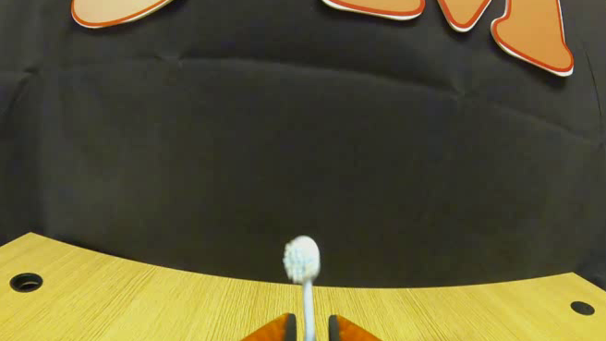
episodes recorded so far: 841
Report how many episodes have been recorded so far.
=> So far, 841 episodes have been recorded.
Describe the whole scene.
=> A gripper with orange and black fingers is at the bottom of the view, with a thin white stick topped by a pale, rounded tip between them. Behind it is a light wood-grain surface with a dark round opening near each side. A black sheet hangs across the background, with parts of orange shapes edged in red and white along the top.
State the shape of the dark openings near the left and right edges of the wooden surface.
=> round
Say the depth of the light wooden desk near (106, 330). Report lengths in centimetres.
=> 22.4 centimeters
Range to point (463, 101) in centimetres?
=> 30.7 centimeters
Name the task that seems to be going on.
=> holding up a white-tipped stick with a gripper
